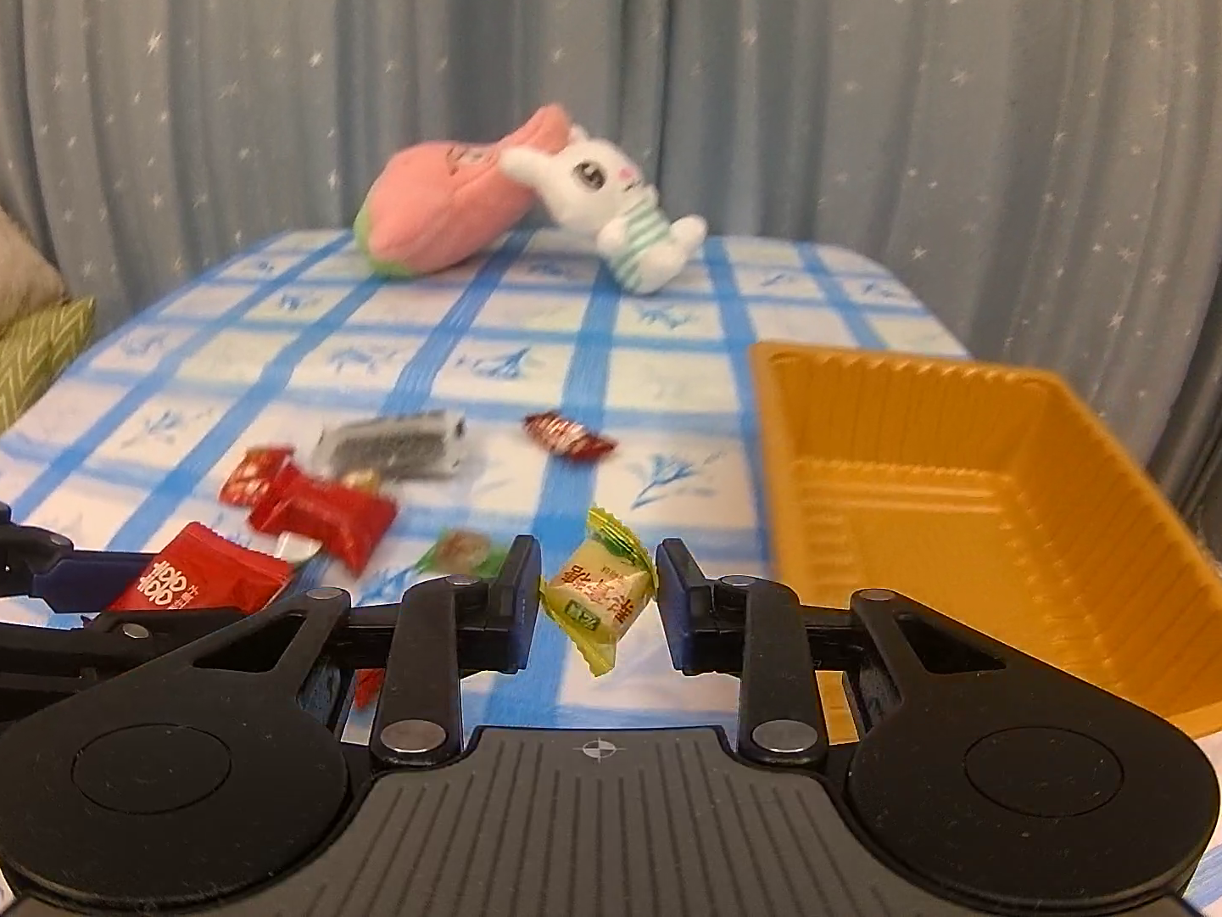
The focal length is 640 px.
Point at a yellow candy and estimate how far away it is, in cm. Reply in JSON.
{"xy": [597, 587], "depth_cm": 12.7}
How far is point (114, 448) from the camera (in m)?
0.343
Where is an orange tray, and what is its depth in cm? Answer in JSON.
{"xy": [980, 493], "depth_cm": 32.8}
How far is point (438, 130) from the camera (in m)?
0.782
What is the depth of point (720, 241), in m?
0.747
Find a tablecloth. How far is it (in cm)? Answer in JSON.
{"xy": [668, 399], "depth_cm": 41.4}
